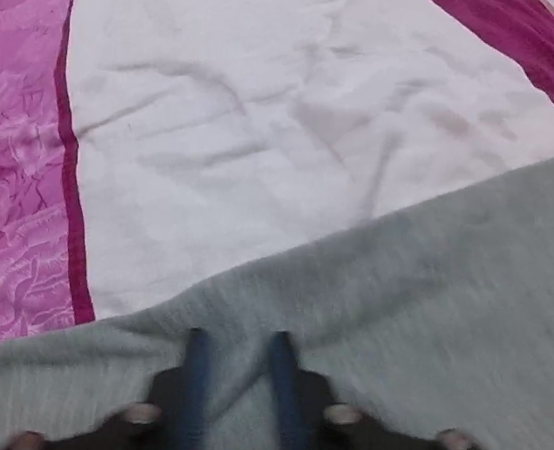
depth of the spot at pixel (388,274)
Answer: 0.123 metres
depth of the spot at pixel (370,255)
Answer: 0.125 metres
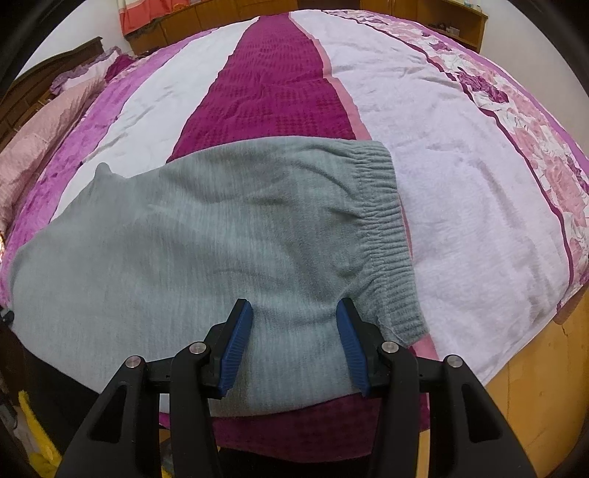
depth of the spot at pixel (309,138)
Answer: 0.129 metres
depth of the spot at pixel (296,299)
Answer: 0.111 metres
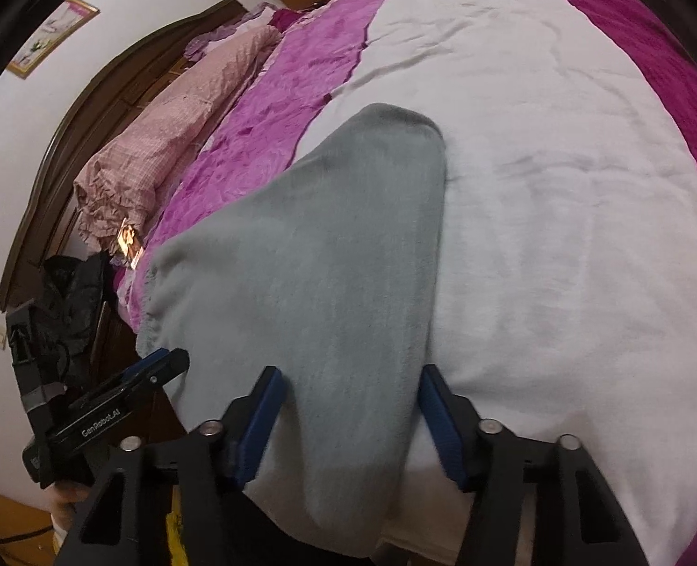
depth of the spot at pixel (173,276)
Answer: 0.227 metres
depth of the spot at pixel (245,257)
Answer: 0.166 metres
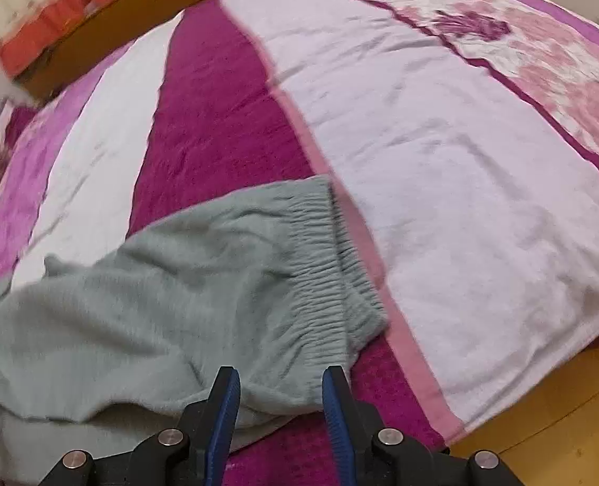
depth of the spot at pixel (514,77)
Answer: 0.232 metres
depth of the spot at pixel (470,368)
Answer: 0.131 metres
